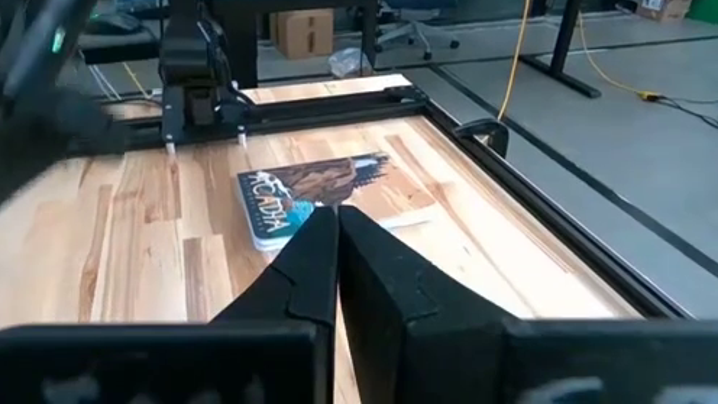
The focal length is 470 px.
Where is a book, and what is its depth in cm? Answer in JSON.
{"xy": [359, 180], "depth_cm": 60.9}
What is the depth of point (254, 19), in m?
1.033
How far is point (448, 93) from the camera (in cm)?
283.8
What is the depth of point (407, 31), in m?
3.481
